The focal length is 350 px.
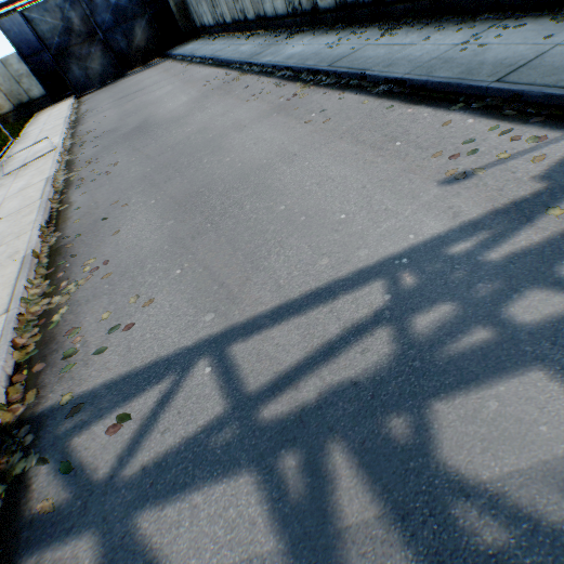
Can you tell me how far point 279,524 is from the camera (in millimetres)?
2321

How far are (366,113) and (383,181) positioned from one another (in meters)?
2.49

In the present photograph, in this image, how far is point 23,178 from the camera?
432 inches

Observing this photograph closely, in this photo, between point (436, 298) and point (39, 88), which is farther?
point (39, 88)

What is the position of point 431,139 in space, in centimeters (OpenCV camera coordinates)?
(217, -208, 488)

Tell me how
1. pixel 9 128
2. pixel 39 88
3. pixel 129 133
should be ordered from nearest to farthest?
1. pixel 129 133
2. pixel 9 128
3. pixel 39 88

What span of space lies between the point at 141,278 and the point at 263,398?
9.30 ft

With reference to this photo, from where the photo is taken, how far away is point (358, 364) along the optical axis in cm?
288

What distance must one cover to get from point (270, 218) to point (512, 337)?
10.6ft

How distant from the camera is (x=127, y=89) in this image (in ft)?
64.0

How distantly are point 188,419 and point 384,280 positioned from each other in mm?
2187

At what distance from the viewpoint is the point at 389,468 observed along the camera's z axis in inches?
91.3

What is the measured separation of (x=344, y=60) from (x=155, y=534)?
32.1ft

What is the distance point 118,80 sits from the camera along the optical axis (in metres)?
24.4

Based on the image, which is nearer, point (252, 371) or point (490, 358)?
point (490, 358)

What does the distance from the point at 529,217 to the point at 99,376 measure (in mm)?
4703

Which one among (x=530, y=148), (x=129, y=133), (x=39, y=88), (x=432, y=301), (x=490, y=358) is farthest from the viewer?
(x=39, y=88)

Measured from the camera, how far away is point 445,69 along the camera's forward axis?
19.5 feet

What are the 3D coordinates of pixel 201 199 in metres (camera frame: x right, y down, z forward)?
(-1.40, -1.46, 6.00)

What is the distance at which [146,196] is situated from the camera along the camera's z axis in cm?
696

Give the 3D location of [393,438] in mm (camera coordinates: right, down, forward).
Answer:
(760, 1059, 2425)

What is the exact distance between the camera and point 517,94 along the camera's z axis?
4689 millimetres

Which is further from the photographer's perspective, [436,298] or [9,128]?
[9,128]
